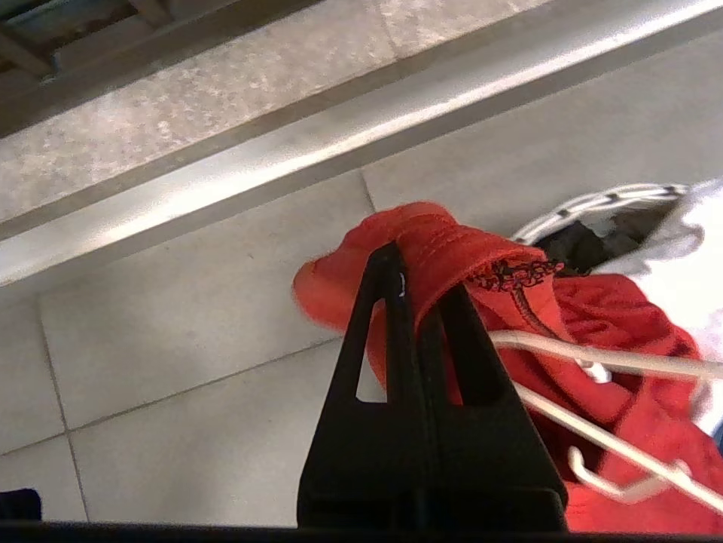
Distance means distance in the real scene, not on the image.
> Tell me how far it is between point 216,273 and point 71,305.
about 27.7 cm
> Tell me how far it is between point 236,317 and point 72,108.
about 39.8 cm
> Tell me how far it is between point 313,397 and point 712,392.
about 58.2 cm
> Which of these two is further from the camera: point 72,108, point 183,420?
point 183,420
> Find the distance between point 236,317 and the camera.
about 84.0 cm
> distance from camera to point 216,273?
about 86.0 cm
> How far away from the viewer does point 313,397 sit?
about 79.4 cm
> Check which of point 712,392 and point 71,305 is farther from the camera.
point 71,305
